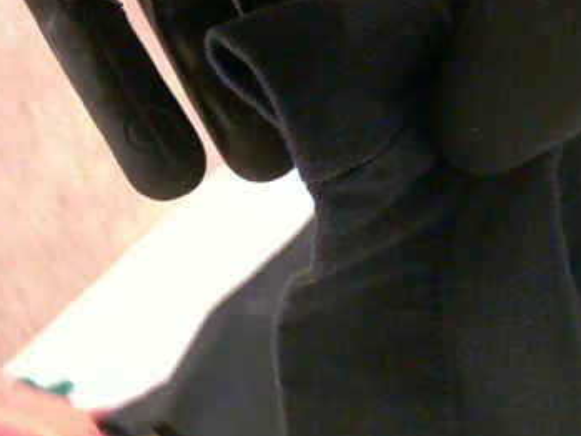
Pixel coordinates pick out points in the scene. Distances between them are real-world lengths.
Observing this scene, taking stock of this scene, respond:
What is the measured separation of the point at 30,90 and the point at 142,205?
17.5cm

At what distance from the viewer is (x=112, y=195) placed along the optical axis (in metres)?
0.76

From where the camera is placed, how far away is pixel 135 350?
0.62 meters

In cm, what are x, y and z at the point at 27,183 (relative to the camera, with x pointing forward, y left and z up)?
(72.0, 28.1, 3.7)

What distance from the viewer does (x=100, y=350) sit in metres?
0.66

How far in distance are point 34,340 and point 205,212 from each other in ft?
0.79

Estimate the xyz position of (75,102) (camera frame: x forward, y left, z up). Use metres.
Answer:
(0.722, 0.232, 0.127)

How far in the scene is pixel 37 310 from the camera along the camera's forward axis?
2.484ft

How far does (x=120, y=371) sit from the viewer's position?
0.61 meters

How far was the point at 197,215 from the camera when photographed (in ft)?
2.48

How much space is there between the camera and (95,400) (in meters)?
0.59

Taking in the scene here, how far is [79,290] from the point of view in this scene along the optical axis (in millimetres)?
771

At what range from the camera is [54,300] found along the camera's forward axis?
0.76 metres

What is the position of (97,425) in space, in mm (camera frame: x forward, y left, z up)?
(468, 133, -143)

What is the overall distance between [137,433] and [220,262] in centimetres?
22.3
